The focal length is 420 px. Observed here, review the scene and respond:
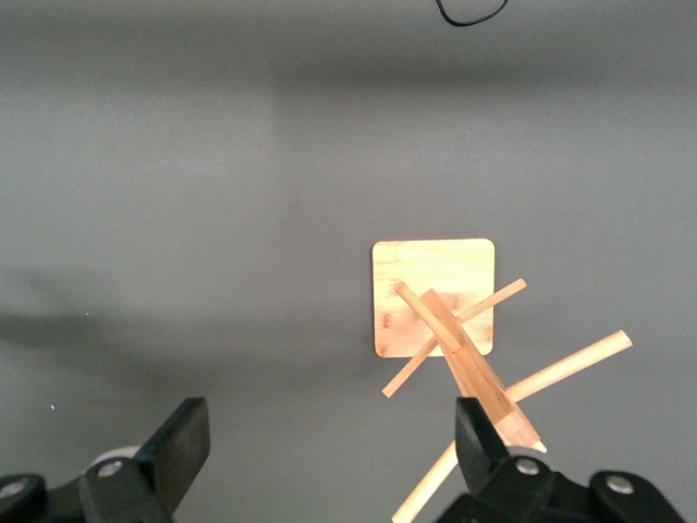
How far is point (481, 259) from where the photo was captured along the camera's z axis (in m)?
0.565

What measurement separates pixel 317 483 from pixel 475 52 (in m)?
0.642

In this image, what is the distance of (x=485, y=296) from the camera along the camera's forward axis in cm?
57.4

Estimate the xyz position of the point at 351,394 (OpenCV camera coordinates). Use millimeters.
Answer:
(-1, 190, 606)

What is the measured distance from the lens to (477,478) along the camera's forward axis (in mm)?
121

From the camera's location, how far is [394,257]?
0.567 metres

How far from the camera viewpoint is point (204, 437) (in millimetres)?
148

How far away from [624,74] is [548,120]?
4.33 inches

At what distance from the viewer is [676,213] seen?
55.9cm

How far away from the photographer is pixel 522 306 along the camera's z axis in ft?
1.912

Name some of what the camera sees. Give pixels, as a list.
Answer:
- rack [447, 327]

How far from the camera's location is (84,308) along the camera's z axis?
599mm

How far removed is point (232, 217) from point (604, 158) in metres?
0.504

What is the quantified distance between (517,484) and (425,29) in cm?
56.5

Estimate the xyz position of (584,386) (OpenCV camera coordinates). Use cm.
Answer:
(33.2, 17.6, 59.6)

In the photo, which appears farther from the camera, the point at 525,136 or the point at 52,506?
the point at 525,136

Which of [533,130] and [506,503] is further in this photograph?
[533,130]

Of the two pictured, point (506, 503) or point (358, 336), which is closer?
point (506, 503)
